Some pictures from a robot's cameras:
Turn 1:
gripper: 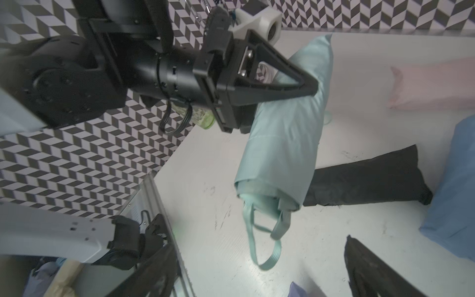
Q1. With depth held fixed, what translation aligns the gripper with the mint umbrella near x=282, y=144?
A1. right: 2.9cm, then up: 3.3cm

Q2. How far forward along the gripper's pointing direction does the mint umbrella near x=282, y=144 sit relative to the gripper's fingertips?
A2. 6.2cm

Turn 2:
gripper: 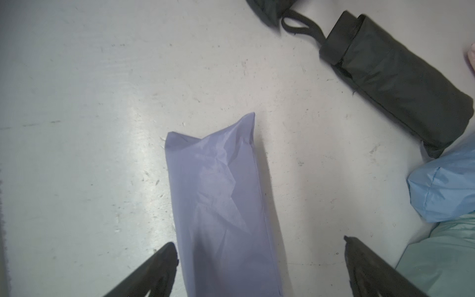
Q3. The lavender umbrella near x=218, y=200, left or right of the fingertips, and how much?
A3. left: 2.0cm

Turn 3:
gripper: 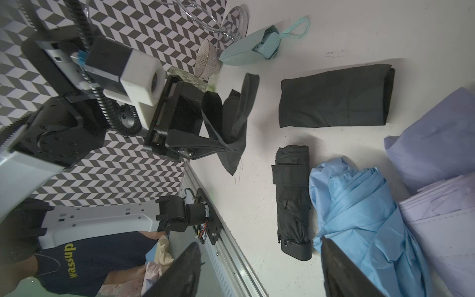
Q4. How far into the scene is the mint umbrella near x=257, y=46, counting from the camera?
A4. 36.1cm

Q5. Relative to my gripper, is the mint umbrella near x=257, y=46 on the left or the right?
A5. right

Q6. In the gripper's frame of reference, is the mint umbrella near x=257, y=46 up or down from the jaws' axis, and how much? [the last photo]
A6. up: 12.3cm

